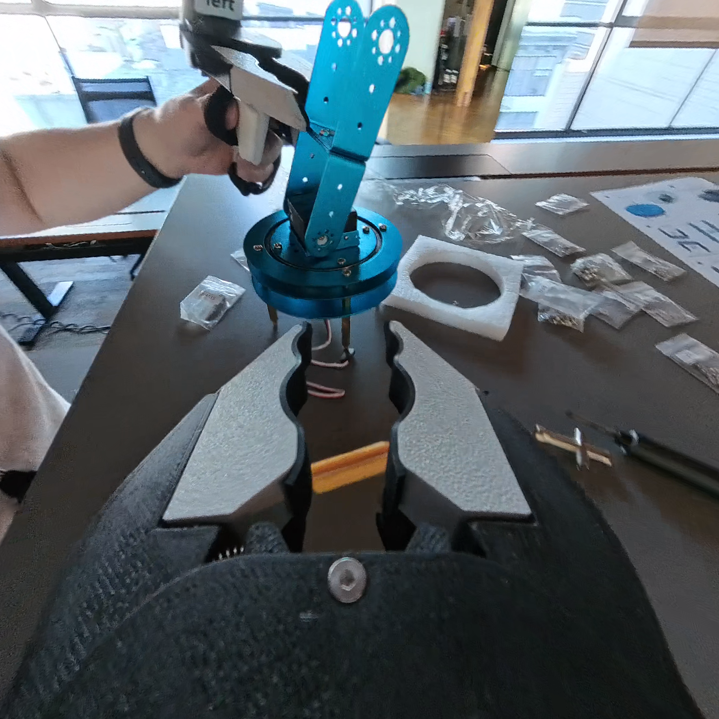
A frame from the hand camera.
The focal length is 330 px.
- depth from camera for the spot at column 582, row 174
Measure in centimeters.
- Depth: 56.3 cm.
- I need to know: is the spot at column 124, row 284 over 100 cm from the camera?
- yes
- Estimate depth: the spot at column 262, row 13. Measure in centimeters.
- 246.4 cm or so.
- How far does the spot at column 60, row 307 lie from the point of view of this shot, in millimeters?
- Estimated at 1940 mm.
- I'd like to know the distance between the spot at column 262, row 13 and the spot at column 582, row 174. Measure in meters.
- Close to 3.243 m.
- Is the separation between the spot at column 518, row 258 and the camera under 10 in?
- no
